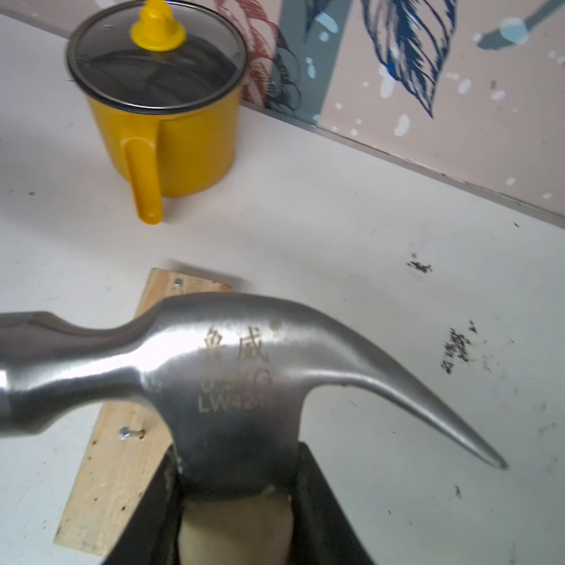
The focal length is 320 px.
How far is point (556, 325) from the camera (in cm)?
35.3
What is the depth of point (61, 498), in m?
0.254
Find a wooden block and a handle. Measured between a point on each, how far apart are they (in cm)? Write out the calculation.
Wooden block: pixel (119, 464), depth ≈ 23.2 cm
Handle: pixel (141, 126), depth ≈ 27.1 cm
Gap in the image plane ≈ 24.8 cm
Depth gap = 27.1 - 23.2 = 3.9 cm
Straight-line distance = sqrt(gap in the image plane^2 + depth gap^2) = sqrt(24.8^2 + 3.9^2) = 25.1 cm
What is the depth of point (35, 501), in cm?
25.2
